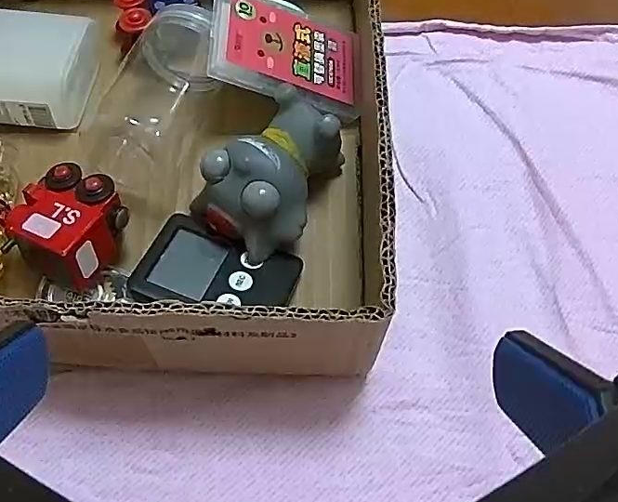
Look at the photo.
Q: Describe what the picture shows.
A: An open cardboard box holding a grey animal figure, a red toy, a small black device with a screen and some clear plastic containers sits on a pink cloth, with a gripper's two blue-padded fingers at the bottom edges.
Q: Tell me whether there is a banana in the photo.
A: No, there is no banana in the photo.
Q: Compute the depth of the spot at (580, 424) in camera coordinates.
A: Estimated at 4.0 inches.
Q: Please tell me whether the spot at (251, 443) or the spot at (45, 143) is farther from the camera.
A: The spot at (45, 143) lies farther out.
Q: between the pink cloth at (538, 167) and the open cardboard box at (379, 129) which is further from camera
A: The pink cloth is farther.
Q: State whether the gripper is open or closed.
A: The gripper is open.
